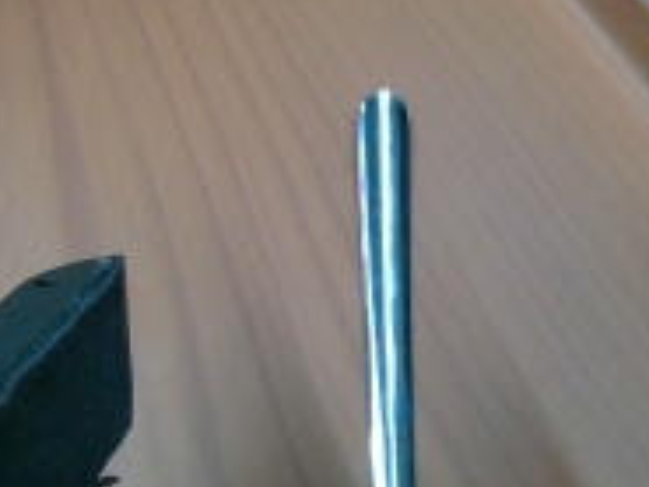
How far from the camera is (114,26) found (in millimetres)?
175

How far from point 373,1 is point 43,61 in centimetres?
7.6

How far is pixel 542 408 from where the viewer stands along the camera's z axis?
0.432 ft

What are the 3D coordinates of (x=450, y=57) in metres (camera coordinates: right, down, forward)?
(0.028, -0.041, 0.168)

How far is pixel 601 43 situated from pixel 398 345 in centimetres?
8.6

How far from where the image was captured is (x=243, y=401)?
134 millimetres

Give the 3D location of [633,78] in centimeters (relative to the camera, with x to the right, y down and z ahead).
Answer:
(6.8, -3.6, 16.4)

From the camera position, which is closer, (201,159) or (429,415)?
(429,415)

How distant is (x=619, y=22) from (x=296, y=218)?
86mm

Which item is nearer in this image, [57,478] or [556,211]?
[57,478]

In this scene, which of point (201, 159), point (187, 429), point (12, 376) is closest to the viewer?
point (12, 376)

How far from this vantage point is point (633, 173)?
0.154m

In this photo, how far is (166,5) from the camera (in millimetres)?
177

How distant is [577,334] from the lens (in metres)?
0.138

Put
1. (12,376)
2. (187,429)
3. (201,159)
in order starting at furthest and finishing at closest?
(201,159) → (187,429) → (12,376)

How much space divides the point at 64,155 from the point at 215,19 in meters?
0.047

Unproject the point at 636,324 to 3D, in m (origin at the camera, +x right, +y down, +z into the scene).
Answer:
(0.058, 0.015, 0.139)

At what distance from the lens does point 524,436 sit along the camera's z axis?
0.426ft

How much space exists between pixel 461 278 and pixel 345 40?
63mm

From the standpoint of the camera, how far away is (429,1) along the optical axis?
0.177 m

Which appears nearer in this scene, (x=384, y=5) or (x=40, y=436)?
(x=40, y=436)

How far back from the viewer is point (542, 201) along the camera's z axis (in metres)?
0.151

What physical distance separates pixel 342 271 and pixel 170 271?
0.033 metres
